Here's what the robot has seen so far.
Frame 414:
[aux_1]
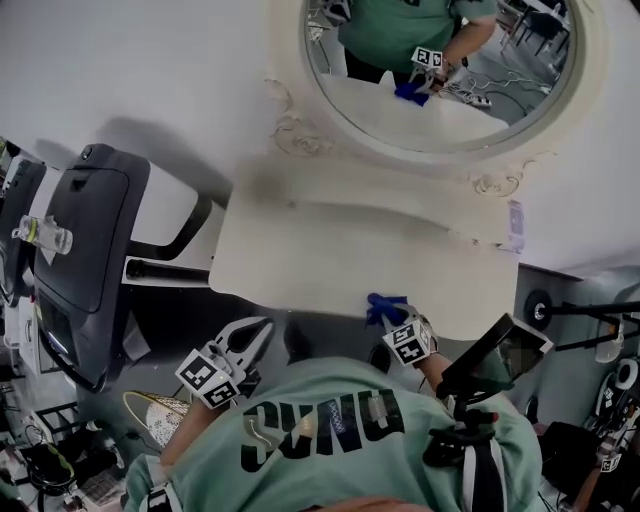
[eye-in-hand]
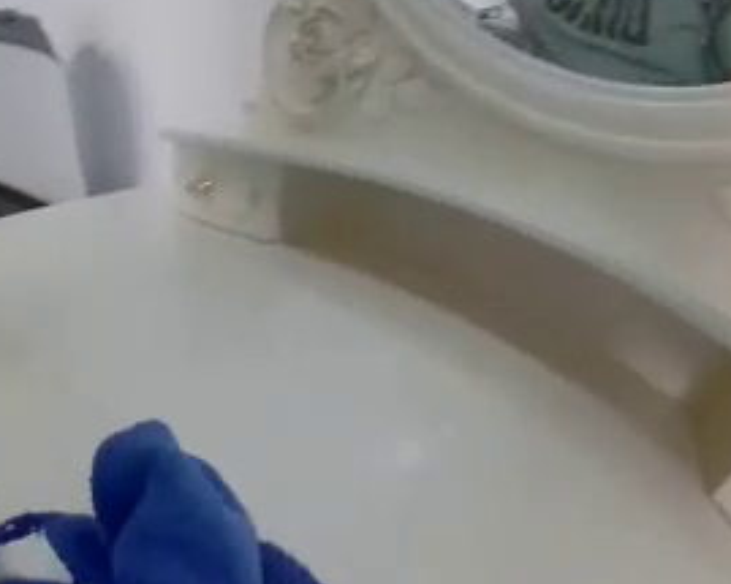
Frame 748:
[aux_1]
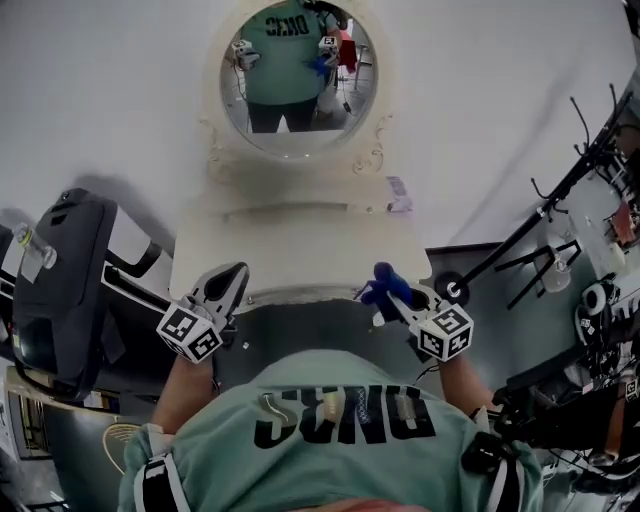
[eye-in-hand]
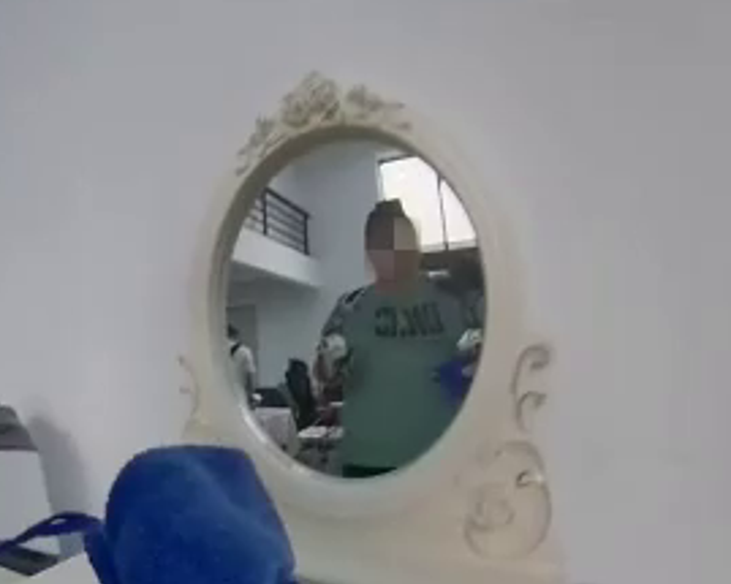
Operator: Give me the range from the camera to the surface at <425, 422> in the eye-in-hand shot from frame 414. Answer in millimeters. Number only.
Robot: 231
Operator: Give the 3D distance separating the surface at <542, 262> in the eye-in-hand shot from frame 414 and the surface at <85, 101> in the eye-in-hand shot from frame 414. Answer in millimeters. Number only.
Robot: 963
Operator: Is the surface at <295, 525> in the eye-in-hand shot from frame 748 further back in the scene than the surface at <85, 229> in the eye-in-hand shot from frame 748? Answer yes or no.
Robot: No.
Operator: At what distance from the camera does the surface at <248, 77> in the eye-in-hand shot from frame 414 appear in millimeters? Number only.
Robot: 541
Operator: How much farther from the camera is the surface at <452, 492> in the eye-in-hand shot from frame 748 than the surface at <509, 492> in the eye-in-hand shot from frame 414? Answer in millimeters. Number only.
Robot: 399
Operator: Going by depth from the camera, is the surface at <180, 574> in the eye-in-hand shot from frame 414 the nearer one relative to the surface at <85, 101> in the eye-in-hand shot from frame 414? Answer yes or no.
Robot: Yes.
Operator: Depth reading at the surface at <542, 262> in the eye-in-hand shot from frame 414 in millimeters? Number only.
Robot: 357
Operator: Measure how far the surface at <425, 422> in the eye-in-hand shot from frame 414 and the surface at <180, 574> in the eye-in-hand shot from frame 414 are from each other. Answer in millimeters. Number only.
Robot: 180
